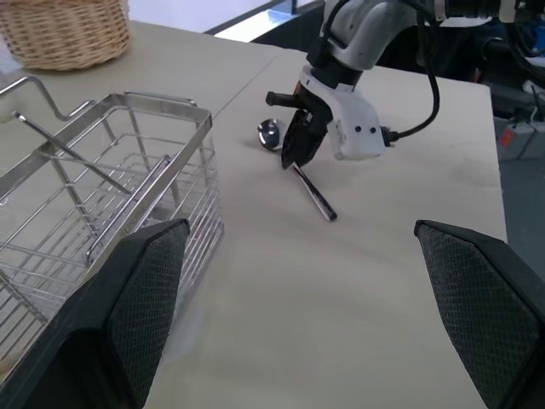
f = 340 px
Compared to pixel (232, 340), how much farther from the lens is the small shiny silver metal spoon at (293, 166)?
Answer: roughly 5.7 in
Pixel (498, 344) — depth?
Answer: roughly 2.6 in
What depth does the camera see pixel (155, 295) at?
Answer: roughly 3.0 in
